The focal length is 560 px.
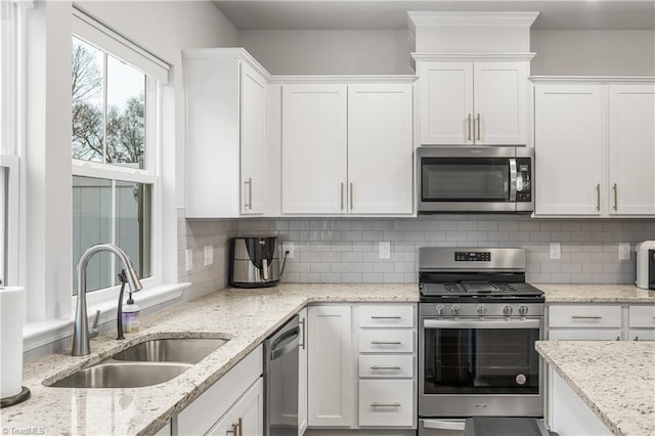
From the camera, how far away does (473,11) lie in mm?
3570

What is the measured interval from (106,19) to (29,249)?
98cm

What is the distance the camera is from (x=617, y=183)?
3.61 metres

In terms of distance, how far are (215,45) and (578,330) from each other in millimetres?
2816

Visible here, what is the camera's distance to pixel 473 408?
10.8 feet

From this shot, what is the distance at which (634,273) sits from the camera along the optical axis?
395 centimetres

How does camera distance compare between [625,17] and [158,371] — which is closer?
[158,371]

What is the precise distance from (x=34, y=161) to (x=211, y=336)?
0.92 metres

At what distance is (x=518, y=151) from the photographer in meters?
3.51

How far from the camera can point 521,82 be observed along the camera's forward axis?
11.7 ft

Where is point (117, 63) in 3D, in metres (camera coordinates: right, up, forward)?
(-0.95, 0.70, 2.53)

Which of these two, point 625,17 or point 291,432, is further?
point 625,17

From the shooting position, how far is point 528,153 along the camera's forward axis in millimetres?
3516

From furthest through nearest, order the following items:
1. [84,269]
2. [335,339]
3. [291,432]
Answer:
[335,339], [291,432], [84,269]

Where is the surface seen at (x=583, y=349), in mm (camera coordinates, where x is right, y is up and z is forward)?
(893, -458, 1951)

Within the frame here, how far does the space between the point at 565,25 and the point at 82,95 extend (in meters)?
3.16

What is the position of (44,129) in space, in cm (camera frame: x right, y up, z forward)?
(-96, 30, 189)

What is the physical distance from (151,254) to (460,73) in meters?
2.18

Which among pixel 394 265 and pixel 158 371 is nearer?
pixel 158 371

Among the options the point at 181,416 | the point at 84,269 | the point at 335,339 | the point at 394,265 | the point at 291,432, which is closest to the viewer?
the point at 181,416

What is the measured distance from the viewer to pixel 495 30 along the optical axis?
3.60 meters

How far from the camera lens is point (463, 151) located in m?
3.53

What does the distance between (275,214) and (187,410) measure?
7.21ft
